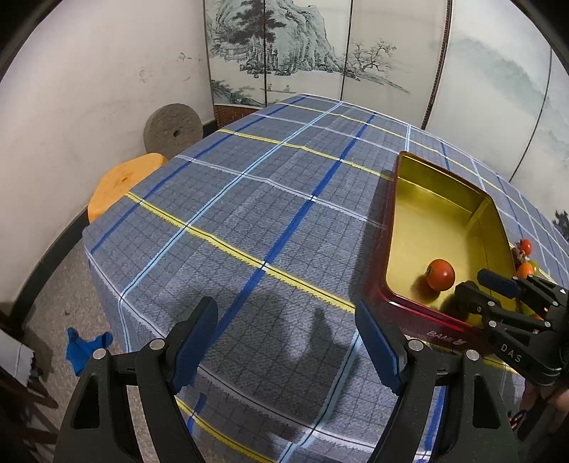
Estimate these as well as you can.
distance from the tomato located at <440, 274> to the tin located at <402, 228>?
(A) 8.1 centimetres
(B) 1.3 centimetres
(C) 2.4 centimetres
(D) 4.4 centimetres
(A)
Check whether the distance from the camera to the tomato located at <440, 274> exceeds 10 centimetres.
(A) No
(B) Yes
(B)
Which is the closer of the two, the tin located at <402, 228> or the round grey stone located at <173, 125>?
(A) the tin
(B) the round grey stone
(A)
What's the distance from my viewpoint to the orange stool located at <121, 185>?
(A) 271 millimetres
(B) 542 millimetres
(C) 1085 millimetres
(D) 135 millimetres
(B)
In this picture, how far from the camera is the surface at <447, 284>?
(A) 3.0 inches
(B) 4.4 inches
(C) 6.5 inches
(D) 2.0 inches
(C)
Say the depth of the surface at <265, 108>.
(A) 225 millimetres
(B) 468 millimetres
(B)
